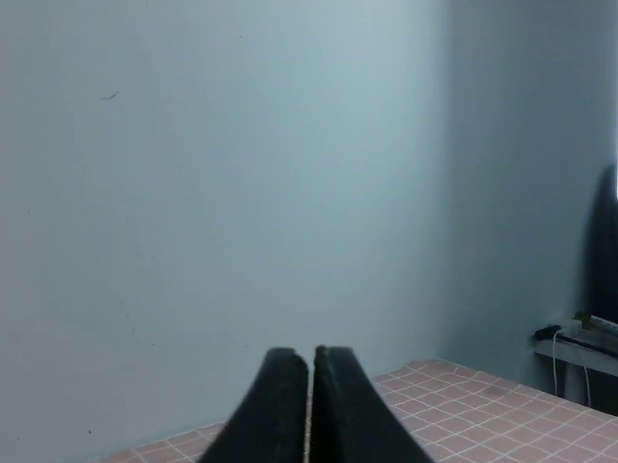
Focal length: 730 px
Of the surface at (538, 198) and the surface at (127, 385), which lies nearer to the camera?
surface at (127, 385)
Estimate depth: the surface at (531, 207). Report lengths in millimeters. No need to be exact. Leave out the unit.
1220
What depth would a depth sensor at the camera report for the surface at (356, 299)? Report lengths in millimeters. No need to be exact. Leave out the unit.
989
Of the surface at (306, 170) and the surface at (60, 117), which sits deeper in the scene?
surface at (306, 170)
